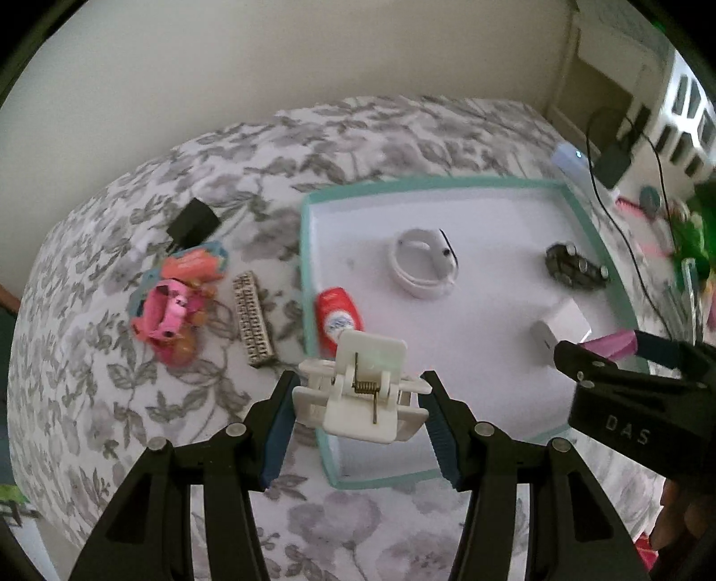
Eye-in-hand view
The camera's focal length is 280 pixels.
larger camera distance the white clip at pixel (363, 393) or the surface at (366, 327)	the surface at (366, 327)
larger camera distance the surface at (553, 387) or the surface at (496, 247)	the surface at (496, 247)
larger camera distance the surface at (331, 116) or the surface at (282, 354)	the surface at (331, 116)
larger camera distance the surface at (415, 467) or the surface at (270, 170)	the surface at (270, 170)
